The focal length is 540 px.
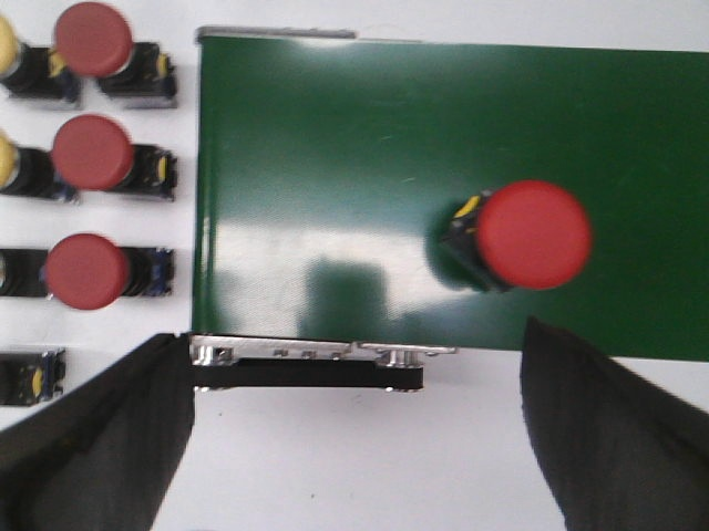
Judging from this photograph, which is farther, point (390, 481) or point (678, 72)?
point (390, 481)

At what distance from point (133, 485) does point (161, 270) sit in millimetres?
237

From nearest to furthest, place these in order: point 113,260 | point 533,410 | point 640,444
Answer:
point 640,444
point 533,410
point 113,260

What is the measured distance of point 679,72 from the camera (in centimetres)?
26.5

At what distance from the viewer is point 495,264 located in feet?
0.650

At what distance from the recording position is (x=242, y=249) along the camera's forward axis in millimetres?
263

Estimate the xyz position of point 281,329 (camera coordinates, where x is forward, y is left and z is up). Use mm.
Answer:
(260, 35, -42)

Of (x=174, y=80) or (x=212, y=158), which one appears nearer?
(x=212, y=158)

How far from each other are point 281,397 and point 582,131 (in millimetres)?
223

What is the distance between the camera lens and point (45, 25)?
0.336 meters

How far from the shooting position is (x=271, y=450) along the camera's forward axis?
326mm

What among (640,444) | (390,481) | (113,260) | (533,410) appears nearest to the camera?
(640,444)

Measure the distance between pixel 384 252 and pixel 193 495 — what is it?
193mm

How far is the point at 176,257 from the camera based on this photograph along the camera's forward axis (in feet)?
1.091

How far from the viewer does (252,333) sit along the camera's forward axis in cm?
26.0

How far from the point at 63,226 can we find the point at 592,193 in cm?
30.0

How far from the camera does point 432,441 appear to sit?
1.070ft

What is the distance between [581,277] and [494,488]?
0.147 meters

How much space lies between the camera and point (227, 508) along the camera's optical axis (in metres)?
0.324

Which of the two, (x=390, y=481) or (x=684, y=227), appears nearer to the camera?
(x=684, y=227)

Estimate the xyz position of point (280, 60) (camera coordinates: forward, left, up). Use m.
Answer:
(0.268, 0.037, 0.089)

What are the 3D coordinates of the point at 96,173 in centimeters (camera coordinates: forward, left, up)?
(25.9, 12.2, 3.2)
